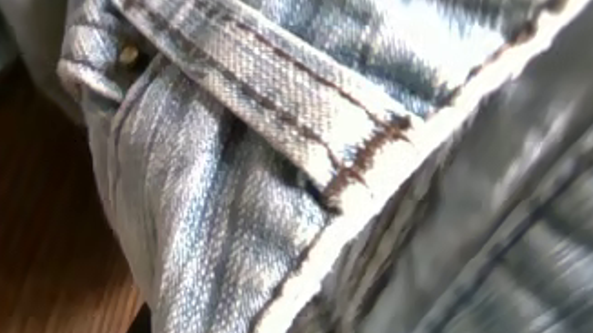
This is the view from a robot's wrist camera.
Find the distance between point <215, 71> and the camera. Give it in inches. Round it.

about 3 in

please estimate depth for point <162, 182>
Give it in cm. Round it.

about 8 cm

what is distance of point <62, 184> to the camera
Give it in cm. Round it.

about 15 cm

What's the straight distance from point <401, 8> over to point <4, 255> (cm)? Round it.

about 11 cm

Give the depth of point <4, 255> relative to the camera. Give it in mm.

about 134 mm

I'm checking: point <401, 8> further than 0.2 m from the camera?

no

